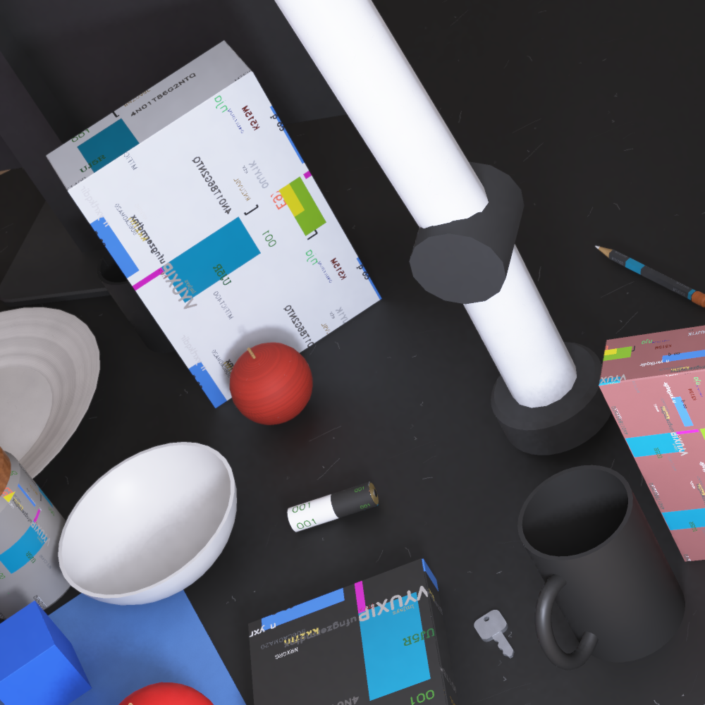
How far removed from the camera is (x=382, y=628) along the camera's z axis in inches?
50.47

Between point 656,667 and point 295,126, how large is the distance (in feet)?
2.509

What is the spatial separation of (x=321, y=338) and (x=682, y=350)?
1.589 feet

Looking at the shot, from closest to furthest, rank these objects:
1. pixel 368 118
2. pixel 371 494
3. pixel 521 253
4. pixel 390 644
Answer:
pixel 368 118 < pixel 390 644 < pixel 371 494 < pixel 521 253

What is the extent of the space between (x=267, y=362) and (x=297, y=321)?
0.080 metres

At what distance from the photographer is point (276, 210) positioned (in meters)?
1.487

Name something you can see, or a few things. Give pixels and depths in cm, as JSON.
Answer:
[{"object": "bowl", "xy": [150, 524], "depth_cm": 148.3}, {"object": "pencil", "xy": [654, 276], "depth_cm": 143.9}]

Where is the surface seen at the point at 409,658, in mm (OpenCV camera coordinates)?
(37, 198, 1254)

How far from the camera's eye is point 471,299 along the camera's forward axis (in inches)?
50.15

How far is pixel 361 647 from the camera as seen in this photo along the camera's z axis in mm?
1278

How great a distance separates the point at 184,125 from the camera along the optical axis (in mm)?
1420

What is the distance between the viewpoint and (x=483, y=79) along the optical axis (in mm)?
1727

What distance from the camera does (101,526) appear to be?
1.477m

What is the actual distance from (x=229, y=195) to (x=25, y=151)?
0.312 metres

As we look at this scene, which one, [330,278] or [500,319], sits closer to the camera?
[500,319]

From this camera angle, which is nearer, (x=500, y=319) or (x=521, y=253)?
(x=500, y=319)

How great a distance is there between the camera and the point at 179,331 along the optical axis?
1508mm

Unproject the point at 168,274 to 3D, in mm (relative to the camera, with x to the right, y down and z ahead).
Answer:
(-140, -59, 1479)
